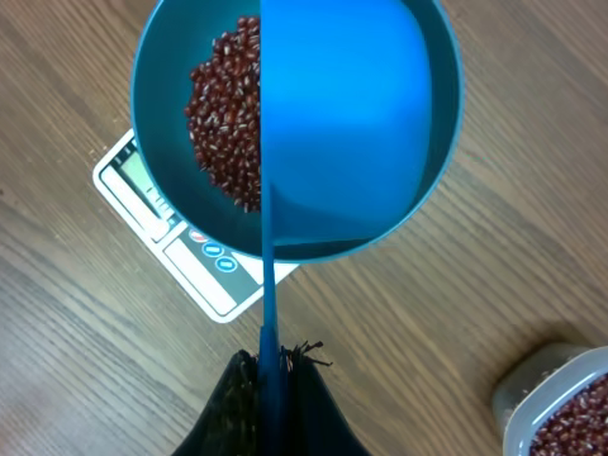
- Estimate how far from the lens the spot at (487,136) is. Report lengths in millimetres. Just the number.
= 306
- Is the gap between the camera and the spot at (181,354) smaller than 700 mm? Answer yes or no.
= yes
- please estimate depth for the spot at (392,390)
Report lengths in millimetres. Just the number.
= 321
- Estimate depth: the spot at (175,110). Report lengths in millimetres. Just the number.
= 237
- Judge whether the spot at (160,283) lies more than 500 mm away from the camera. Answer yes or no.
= no
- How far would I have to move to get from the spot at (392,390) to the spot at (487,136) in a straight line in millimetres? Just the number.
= 205
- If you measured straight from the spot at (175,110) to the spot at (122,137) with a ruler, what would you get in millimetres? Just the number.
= 95
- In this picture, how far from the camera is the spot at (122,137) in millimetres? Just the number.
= 307
